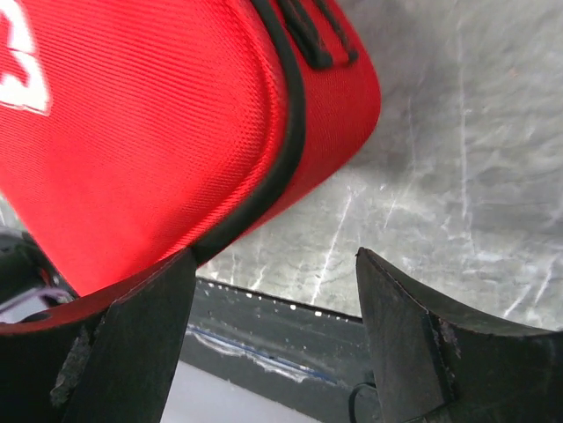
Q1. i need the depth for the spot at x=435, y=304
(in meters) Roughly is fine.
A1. 0.08

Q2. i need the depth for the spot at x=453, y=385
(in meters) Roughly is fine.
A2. 0.06

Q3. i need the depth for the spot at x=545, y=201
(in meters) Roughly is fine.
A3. 0.15

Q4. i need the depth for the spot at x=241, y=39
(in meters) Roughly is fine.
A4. 0.11

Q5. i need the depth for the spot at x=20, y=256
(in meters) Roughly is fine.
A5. 0.46

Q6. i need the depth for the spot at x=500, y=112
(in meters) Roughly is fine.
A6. 0.14

